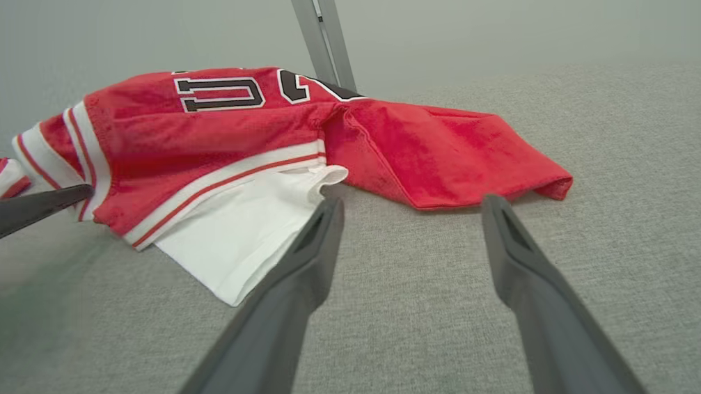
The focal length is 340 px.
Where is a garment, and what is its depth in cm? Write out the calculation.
Location: (175, 137)
Edge pixels: (25, 161), (540, 152)
Size in pixels = sqrt((540 - 25)**2 + (161 - 152)**2) = 515 px
Actual size ~ 35.8 cm
Distance = focal length * actual size / size in pixels = 340 * 35.8 / 515 = 23.6 cm
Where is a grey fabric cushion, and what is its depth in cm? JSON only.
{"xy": [692, 240], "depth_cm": 19.2}
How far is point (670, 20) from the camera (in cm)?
64.9
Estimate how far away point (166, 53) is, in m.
0.678
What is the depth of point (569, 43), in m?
0.679
